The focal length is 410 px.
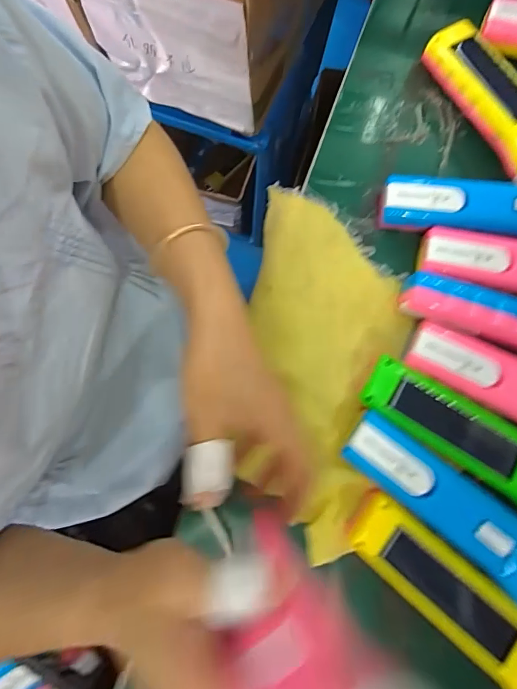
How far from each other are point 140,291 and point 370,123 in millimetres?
276

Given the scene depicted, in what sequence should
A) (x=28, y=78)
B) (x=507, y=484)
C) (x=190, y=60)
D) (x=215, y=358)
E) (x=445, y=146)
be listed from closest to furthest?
1. (x=28, y=78)
2. (x=215, y=358)
3. (x=507, y=484)
4. (x=445, y=146)
5. (x=190, y=60)

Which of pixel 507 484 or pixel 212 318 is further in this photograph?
pixel 507 484

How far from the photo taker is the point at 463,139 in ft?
1.162

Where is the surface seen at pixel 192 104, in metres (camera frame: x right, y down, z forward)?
(-0.091, -0.332, 0.494)

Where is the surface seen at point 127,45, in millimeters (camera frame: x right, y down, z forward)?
(-161, -367, 421)

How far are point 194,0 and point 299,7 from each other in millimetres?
162

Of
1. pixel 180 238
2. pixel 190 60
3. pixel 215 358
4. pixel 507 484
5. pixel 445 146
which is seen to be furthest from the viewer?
pixel 190 60

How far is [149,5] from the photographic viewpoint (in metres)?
0.344

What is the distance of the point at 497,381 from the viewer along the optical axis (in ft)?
1.047

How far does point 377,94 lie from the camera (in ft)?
1.156

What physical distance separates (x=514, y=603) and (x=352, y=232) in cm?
28.0

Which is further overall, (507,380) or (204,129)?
(204,129)

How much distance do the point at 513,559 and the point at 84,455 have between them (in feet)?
1.185

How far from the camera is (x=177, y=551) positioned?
0.745 feet

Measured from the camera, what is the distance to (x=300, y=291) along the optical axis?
0.353 m

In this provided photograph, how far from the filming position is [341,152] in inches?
14.06

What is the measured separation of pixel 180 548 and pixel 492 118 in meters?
0.390

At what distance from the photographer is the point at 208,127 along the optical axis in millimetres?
529

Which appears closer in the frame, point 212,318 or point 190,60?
point 212,318

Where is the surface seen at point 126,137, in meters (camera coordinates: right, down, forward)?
(-0.100, -0.158, 0.274)

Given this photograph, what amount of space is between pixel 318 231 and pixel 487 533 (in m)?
0.247

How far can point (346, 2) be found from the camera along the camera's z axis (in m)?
0.990
